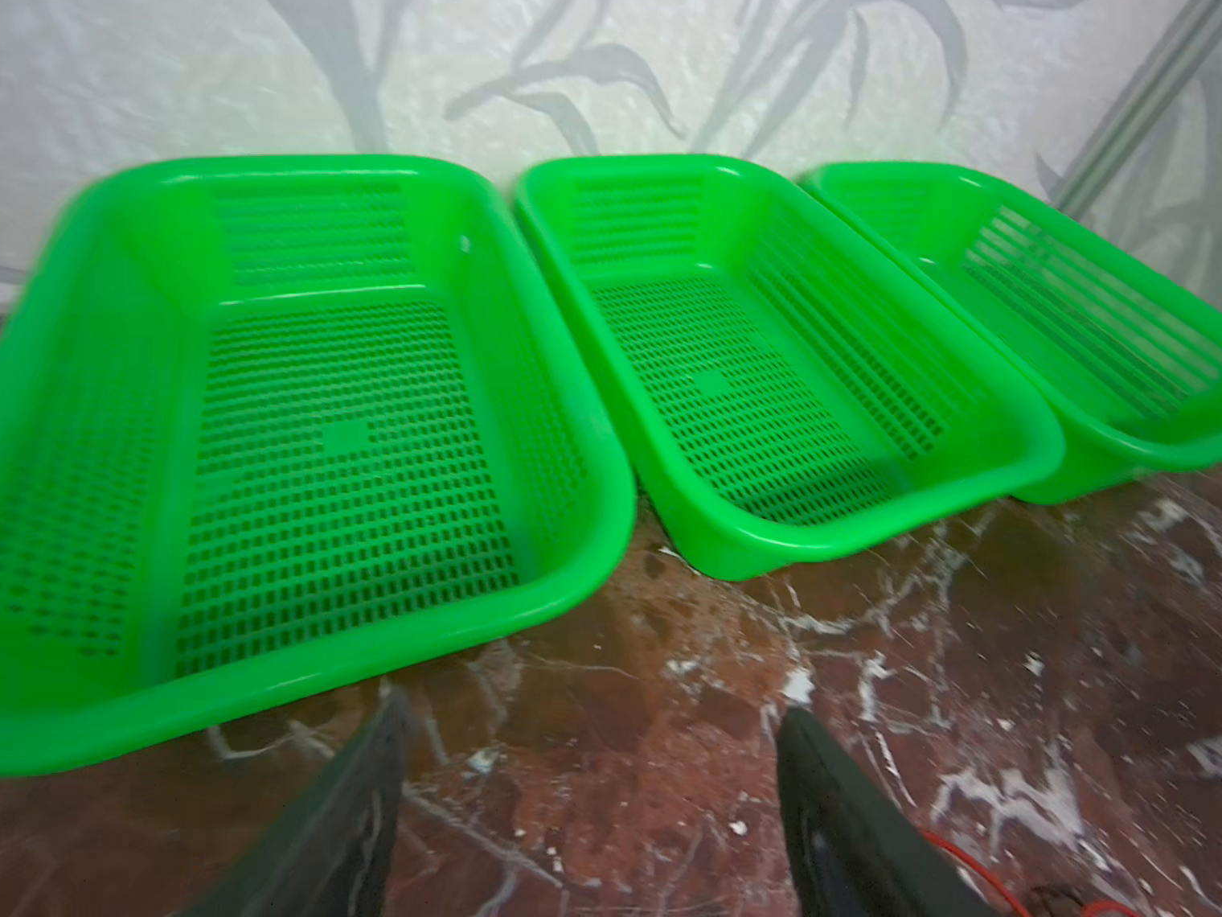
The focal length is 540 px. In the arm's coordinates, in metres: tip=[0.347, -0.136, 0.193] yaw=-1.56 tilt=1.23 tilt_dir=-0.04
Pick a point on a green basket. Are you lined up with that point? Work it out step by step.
Green basket: pixel (283, 469)
Going straight down, the gripper lands at: (519, 889)
Error right in the image ≈ -0.163 m
Error up in the image ≈ 0.192 m
Image right, in the arm's axes = (cos(yaw), sin(yaw)) = (cos(-1.56), sin(-1.56)) = (0.011, -1.000)
Image up, in the arm's axes = (-sin(yaw), cos(yaw)) = (1.000, 0.011)
Move = error right × image right + error up × image up = -0.163 × (0.011, -1.000) + 0.192 × (1.000, 0.011) = (0.190, 0.165) m
Target = tip + move = (0.347, -0.136) + (0.190, 0.165) = (0.537, 0.029) m
Length of the move = √(0.190² + 0.165²) = 0.252 m
Lined up (within 0.02 m)? 0.252 ≥ 0.02, so no
